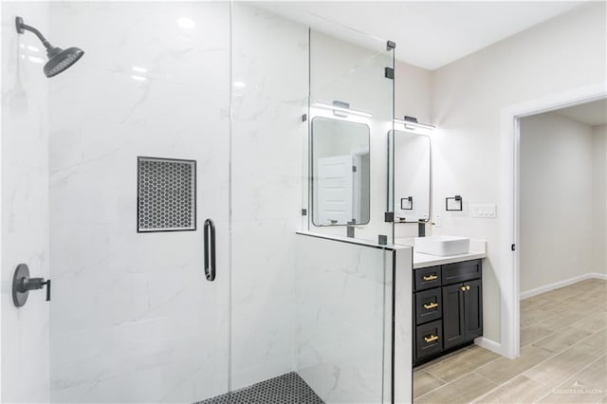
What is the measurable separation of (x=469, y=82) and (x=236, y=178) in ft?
7.80

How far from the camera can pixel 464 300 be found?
8.25 feet

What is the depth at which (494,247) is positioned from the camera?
257 centimetres

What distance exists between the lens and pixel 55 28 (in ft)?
4.71

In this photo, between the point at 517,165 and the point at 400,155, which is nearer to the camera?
the point at 517,165

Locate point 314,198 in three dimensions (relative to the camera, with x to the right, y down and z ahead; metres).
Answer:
(0.08, -0.02, 2.09)

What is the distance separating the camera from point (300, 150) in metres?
2.13

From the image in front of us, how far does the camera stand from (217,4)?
1.87 metres

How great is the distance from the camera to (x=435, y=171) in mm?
3086

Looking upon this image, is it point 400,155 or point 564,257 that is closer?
point 400,155

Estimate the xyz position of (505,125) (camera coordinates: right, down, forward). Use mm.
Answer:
(1688, -637, 2482)

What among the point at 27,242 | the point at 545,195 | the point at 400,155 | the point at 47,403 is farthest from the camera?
the point at 545,195

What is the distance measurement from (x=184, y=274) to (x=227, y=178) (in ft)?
2.05

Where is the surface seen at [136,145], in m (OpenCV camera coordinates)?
(-0.91, -0.31, 1.62)

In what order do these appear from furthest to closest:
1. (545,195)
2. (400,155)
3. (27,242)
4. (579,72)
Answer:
(545,195) > (400,155) > (579,72) > (27,242)

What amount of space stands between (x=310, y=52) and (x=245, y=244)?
149cm

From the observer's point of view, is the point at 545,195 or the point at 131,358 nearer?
the point at 131,358

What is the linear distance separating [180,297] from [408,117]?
256 centimetres

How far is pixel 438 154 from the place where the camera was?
305cm

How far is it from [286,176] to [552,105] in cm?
205

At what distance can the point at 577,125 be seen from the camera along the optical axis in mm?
4617

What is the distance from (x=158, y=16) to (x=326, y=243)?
1.63m

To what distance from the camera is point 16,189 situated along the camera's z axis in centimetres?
103
